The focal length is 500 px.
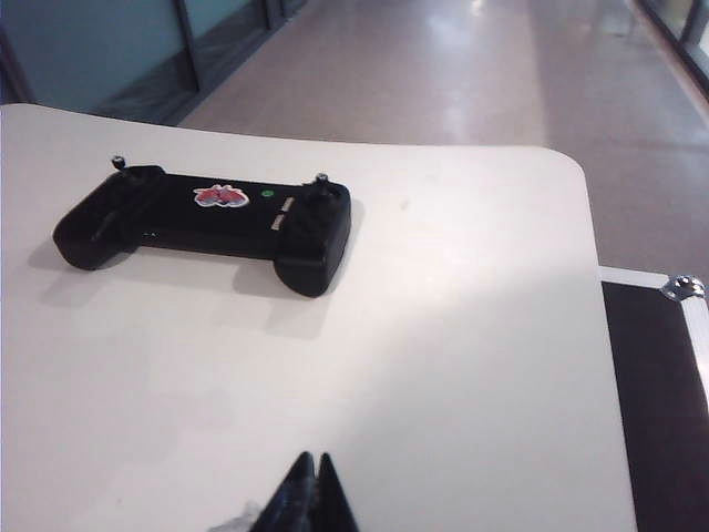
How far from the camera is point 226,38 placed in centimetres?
260.0

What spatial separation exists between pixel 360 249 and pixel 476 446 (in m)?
0.185

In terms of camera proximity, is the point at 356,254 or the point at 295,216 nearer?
the point at 295,216

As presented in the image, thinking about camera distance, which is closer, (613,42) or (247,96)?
(247,96)

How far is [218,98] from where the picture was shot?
244.2 centimetres

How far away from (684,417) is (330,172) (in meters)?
0.409

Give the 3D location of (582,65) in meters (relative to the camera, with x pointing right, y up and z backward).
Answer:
(1.126, 1.010, -2.578)

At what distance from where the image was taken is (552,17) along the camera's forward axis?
3189mm

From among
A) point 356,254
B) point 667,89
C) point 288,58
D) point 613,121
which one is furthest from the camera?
point 288,58

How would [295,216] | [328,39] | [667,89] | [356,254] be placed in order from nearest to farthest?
[295,216], [356,254], [667,89], [328,39]

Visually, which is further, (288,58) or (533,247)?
(288,58)

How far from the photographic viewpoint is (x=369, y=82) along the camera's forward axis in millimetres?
2523

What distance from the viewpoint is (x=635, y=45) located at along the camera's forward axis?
2.774 meters

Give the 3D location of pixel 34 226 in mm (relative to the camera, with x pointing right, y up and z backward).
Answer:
(-289, 34, -449)

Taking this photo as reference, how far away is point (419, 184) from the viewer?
482 mm

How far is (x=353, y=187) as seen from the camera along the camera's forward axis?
48.1 centimetres

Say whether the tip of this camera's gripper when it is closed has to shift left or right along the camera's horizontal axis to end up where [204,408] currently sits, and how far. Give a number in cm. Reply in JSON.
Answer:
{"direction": "left", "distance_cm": 8.5}

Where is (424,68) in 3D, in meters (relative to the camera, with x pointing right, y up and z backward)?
(0.334, 1.025, -2.640)

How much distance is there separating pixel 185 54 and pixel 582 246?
228.0 cm

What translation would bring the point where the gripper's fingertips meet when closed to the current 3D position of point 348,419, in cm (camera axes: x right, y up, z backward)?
(0.2, -5.4, -20.1)

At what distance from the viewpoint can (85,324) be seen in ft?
1.179

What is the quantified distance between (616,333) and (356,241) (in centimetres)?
33.1

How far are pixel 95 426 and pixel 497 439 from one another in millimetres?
233

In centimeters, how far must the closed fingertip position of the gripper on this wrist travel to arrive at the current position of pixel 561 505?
21.2

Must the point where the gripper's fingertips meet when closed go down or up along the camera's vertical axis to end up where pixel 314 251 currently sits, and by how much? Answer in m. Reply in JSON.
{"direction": "up", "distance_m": 0.047}

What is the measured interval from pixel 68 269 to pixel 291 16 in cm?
346.0

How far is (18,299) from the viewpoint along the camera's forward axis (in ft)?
1.245
